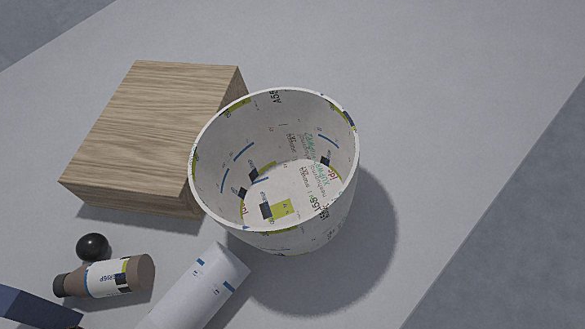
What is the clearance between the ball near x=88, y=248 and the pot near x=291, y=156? 17.2 centimeters.
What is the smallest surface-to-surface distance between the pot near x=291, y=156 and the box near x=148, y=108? 3.3 centimeters.
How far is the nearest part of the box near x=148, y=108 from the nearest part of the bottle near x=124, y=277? 6.4 centimeters.
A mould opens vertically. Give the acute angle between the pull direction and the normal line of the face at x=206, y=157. 84 degrees.
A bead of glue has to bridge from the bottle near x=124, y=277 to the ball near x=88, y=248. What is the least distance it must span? 0.7 centimeters.
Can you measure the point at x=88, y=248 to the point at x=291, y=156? 29.9 centimeters.
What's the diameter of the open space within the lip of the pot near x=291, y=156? 19.2 centimeters.
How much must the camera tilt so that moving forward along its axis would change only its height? 35 degrees.
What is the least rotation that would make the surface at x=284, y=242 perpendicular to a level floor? 8 degrees.
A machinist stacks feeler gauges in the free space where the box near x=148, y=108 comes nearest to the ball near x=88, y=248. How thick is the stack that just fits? 4.6 centimeters.
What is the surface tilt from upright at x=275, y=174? 90 degrees.
